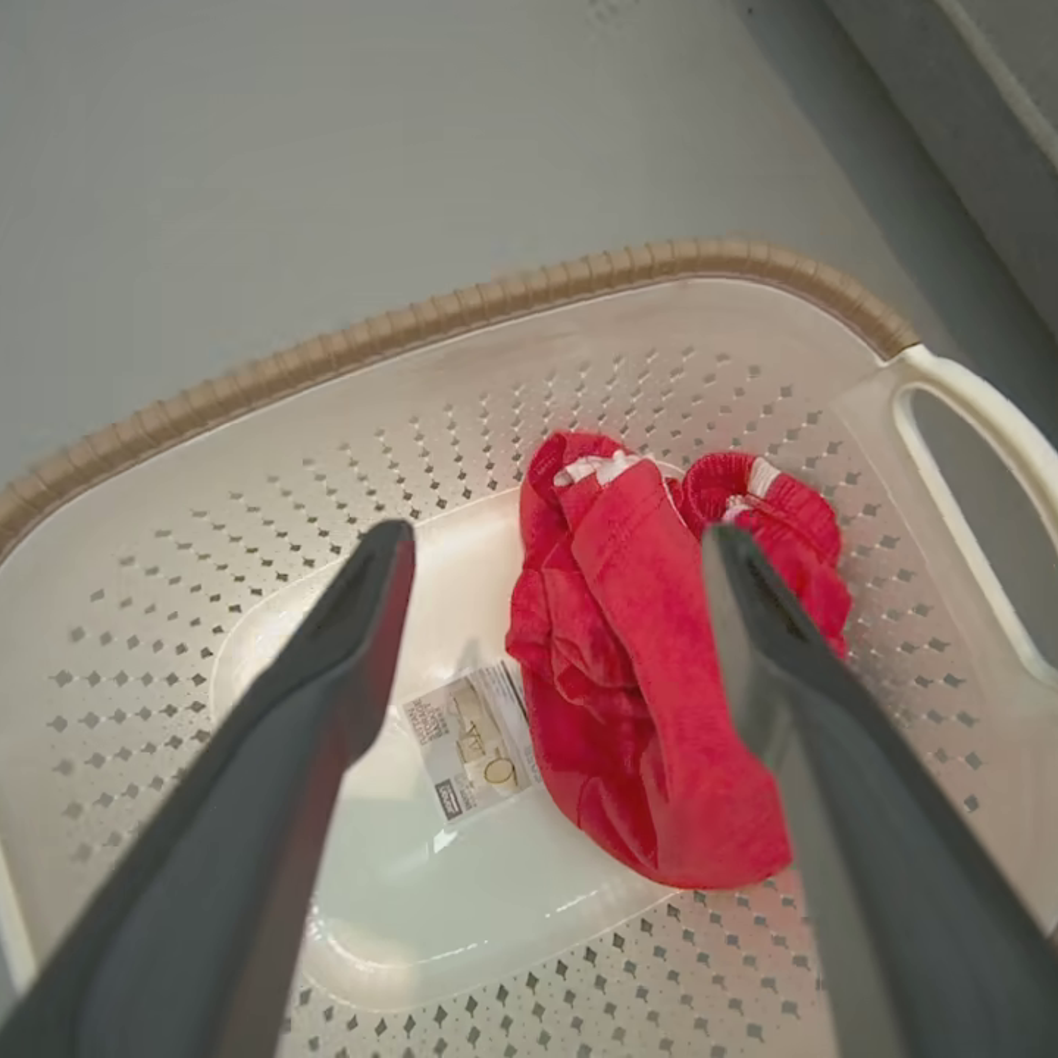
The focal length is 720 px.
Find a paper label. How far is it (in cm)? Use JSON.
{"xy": [472, 750], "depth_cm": 32.4}
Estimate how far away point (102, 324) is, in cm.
35.9
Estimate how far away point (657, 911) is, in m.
0.306
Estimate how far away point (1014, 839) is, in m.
0.223
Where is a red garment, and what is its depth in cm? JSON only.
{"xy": [626, 661], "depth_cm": 28.3}
